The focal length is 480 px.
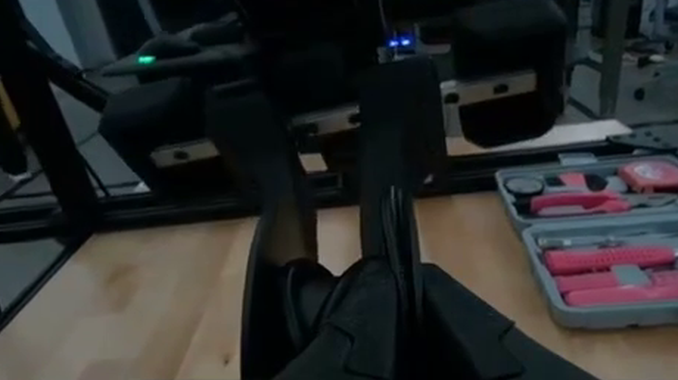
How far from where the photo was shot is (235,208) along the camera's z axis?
0.60 meters

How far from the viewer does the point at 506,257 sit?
45.3cm

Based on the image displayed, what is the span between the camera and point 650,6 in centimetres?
362.0

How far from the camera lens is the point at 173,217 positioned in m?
0.61

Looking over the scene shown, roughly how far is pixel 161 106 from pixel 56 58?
432mm

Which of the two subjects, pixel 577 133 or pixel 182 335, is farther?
pixel 577 133

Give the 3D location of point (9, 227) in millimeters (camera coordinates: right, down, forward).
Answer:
(-425, 49, 631)

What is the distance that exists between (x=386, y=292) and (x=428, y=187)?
0.49m

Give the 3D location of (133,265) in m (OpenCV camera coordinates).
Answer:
(-0.227, 0.084, 0.537)

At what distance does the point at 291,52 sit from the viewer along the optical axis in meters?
0.20

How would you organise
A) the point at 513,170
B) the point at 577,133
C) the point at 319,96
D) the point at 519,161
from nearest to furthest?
1. the point at 319,96
2. the point at 513,170
3. the point at 519,161
4. the point at 577,133

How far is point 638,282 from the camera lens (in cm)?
36.6

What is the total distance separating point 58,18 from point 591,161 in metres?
4.86

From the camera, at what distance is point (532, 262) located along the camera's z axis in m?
0.41

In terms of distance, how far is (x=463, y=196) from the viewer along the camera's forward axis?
1.858 ft

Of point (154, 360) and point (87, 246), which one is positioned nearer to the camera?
point (154, 360)

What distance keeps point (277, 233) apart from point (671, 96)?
11.469ft

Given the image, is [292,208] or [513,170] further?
[513,170]

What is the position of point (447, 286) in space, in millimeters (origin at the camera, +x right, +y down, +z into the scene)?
(20, 18, 89)

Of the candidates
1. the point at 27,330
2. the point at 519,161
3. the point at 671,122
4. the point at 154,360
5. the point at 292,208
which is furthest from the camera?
the point at 671,122

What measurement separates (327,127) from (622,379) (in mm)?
273

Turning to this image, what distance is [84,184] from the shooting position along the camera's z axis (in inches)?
23.68

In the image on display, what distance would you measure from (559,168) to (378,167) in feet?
1.51
